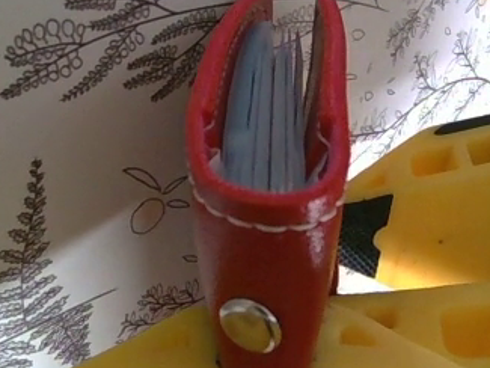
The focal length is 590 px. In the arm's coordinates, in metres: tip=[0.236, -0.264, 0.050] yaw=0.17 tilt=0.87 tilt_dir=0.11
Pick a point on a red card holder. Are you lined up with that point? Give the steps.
Red card holder: at (264, 245)
Where the gripper would land if lowered vertically: (117, 246)
Gap right in the image ≈ -0.017 m (measured parallel to the ground, though from here the point appears right of the landing spot)
Gap up in the image ≈ 0.038 m
Image right, in the arm's axes = (cos(yaw), sin(yaw)) = (cos(0.17), sin(0.17)) = (0.986, 0.169)
Image up, in the arm's axes = (-sin(yaw), cos(yaw)) = (-0.169, 0.986)
Move = gap right × image right + gap up × image up = -0.017 × (0.986, 0.169) + 0.038 × (-0.169, 0.986) = (-0.023, 0.035) m
New position = tip + move = (0.236, -0.264) + (-0.023, 0.035) = (0.213, -0.229) m
Length of the move = √((-0.023)² + 0.035²) = 0.042 m
Lined up (within 0.02 m)? 0.042 ≥ 0.02, so no
